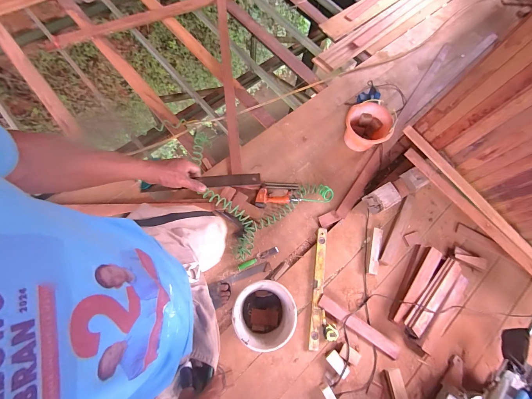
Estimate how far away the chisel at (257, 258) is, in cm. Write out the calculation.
Edges: (237, 268), (278, 248)
True size ≈ 25.3 cm
Size in pixels = sqrt((278 - 237)^2 + (268 - 248)^2) = 46 px
Focal length ≈ 250 px
Distance from the camera = focal length * true size / size in pixels = 250 * 25.3 / 46 = 137.5 cm
